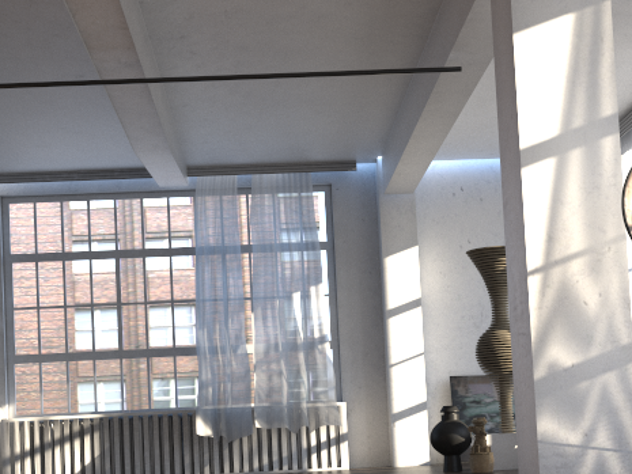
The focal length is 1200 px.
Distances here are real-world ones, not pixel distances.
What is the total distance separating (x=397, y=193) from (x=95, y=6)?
24.2 feet

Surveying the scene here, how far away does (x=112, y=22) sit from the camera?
351 inches

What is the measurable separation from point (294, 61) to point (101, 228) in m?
5.14

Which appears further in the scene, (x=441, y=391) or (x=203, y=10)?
(x=441, y=391)

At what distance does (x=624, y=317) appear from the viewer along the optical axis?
6809mm

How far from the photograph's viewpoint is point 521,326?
703cm

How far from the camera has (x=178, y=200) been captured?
15846 mm

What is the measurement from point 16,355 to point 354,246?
4560 millimetres

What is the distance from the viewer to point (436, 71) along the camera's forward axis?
9941 mm

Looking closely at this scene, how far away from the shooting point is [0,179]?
612 inches

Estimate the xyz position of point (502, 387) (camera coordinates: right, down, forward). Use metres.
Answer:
(1.96, 1.58, 12.50)

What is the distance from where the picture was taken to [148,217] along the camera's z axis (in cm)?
1579

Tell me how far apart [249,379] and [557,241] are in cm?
854

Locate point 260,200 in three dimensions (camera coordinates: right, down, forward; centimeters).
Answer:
(-72, -46, 1566)

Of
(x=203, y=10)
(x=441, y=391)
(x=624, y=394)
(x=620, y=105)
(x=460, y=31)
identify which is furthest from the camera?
(x=441, y=391)

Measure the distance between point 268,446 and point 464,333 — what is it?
2972 mm

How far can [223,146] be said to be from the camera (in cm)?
1464

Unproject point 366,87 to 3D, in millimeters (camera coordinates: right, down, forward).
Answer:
(515, -1514, 12507)

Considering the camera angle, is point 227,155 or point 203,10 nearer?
point 203,10

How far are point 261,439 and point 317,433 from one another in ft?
2.33

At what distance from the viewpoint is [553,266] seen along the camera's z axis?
22.4ft

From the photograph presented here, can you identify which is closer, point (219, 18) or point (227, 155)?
point (219, 18)

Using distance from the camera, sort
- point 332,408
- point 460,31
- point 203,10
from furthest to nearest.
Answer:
point 332,408 > point 203,10 > point 460,31
